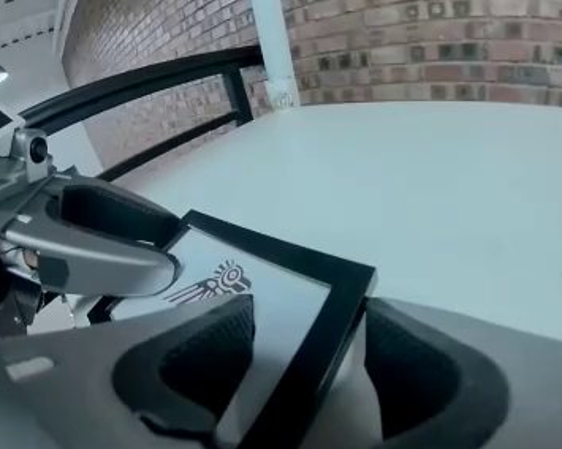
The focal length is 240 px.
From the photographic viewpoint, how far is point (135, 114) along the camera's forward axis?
1.807m

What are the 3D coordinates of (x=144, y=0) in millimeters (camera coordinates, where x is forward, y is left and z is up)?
(965, 870, 1279)

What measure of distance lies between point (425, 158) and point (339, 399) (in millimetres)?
250

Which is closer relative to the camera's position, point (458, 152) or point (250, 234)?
point (250, 234)

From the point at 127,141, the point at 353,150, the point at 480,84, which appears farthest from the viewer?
the point at 127,141

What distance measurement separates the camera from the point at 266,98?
95.1 cm

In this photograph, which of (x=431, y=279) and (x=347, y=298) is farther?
(x=431, y=279)

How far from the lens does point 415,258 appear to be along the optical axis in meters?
0.145

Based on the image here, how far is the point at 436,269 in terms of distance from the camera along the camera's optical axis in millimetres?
133

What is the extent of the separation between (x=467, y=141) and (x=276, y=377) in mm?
330

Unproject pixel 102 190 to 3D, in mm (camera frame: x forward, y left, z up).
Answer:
(167, 141, 22)

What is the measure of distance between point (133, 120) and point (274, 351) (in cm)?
244.2

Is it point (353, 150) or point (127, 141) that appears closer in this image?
point (353, 150)

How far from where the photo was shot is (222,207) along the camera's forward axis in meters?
0.257

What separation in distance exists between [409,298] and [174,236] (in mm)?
169

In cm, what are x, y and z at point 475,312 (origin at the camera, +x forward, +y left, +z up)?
(10.4, -10.3, -5.2)

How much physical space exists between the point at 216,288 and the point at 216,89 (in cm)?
124.1

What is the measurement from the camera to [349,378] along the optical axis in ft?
0.345

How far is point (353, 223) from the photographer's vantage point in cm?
18.8

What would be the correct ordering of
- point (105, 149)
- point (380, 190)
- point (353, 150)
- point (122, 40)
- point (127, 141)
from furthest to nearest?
point (105, 149), point (127, 141), point (122, 40), point (353, 150), point (380, 190)

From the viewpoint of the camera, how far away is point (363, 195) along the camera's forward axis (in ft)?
0.704

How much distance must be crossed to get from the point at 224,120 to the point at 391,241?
0.803 metres

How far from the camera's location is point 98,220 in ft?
0.569
